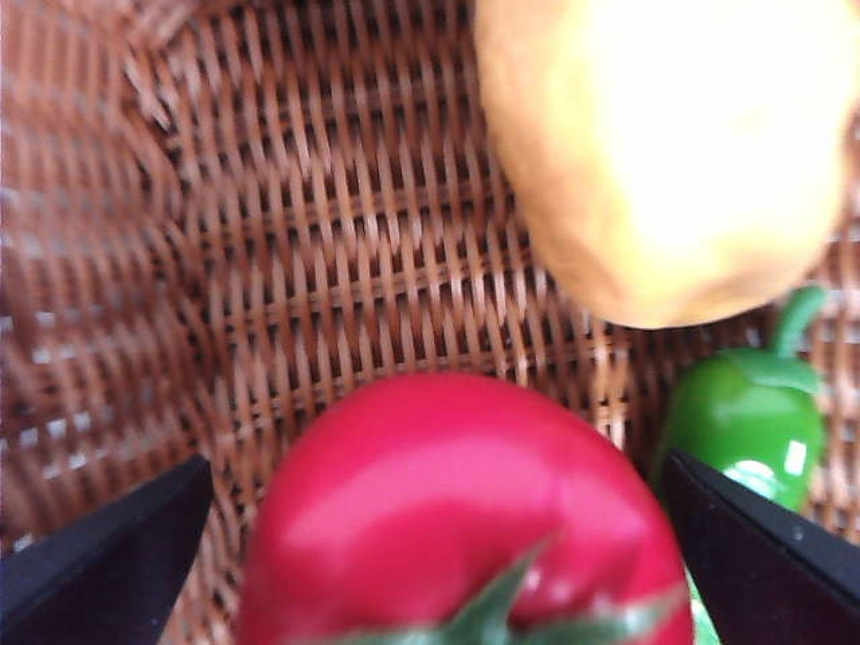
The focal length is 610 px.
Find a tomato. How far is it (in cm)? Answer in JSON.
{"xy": [464, 518], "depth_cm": 8.7}
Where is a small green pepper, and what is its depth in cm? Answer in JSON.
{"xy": [746, 423], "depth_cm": 12.7}
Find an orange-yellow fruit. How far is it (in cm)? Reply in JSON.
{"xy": [667, 149], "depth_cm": 9.6}
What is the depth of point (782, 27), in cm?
9.4
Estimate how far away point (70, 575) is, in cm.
8.2
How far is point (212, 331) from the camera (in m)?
0.152
